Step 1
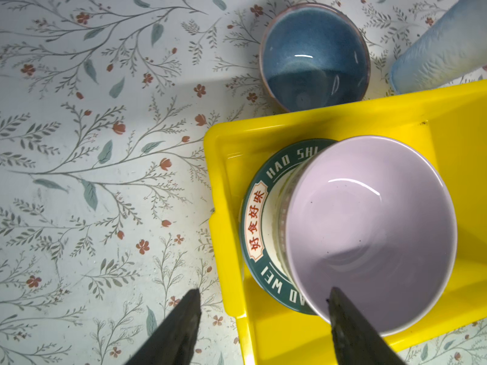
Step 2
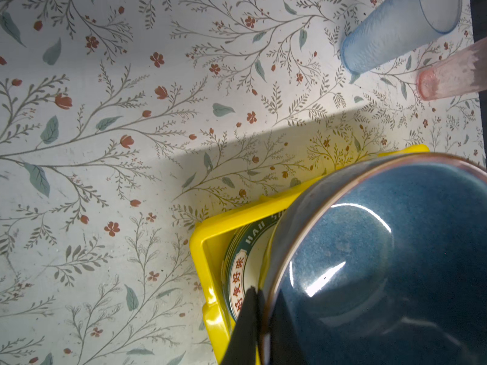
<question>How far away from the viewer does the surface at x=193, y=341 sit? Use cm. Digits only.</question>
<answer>31.1</answer>
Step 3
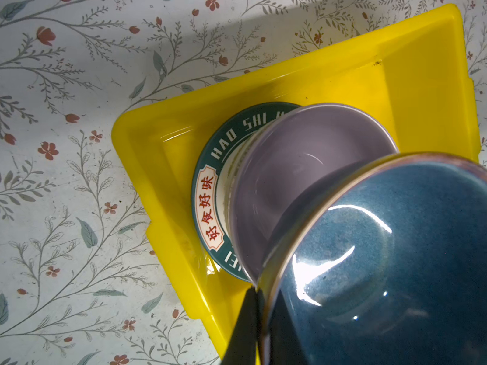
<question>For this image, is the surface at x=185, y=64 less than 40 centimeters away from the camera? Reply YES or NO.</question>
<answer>YES</answer>
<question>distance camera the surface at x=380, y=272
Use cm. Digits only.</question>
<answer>13.2</answer>
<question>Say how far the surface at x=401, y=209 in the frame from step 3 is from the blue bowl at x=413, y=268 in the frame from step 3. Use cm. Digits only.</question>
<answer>4.0</answer>
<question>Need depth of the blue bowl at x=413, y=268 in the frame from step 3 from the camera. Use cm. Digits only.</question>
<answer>12.4</answer>
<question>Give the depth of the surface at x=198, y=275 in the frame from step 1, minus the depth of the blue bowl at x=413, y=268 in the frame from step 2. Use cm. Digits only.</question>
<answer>15.4</answer>
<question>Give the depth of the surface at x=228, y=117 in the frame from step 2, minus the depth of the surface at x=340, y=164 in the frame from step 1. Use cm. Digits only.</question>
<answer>11.4</answer>
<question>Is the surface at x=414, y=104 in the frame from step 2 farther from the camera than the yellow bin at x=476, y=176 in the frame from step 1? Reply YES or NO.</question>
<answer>YES</answer>
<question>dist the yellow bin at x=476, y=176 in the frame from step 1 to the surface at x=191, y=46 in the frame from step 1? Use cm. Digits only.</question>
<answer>43.5</answer>
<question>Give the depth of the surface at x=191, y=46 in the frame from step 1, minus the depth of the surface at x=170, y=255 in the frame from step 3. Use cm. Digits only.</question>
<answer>12.9</answer>
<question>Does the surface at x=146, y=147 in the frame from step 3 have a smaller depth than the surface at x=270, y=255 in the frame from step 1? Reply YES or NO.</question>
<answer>YES</answer>
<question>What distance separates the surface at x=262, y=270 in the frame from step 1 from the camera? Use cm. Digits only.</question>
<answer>24.1</answer>
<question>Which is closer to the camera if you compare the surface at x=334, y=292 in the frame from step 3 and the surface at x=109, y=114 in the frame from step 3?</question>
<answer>surface at x=334, y=292 in the frame from step 3</answer>
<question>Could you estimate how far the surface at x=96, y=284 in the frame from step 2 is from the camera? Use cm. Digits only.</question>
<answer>27.7</answer>
